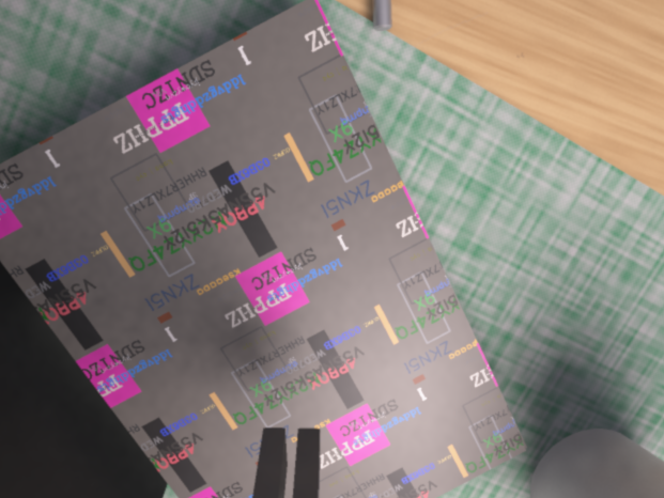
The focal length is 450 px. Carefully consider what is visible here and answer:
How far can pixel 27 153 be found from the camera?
130 millimetres

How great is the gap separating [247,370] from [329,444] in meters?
0.042

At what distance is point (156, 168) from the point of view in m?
0.135

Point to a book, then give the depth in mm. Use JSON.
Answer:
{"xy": [253, 278], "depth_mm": 146}

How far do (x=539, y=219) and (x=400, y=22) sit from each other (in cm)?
9.5

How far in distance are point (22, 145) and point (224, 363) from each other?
103 millimetres

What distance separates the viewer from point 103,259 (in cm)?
13.9

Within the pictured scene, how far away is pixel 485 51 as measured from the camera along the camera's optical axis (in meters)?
0.168

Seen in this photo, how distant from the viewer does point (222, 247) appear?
5.63 inches

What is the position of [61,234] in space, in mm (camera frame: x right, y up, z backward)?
(-82, 4, -136)

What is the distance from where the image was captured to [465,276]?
0.610 feet

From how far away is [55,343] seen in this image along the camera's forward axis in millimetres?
159

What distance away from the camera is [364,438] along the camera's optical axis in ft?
0.541

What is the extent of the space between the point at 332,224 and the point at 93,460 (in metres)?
0.111

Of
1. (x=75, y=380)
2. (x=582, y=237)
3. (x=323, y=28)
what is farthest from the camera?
(x=582, y=237)

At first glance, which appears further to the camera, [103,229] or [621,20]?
[621,20]

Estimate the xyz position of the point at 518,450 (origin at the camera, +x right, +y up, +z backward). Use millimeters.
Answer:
(72, -78, -174)

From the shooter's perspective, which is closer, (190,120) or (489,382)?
(190,120)
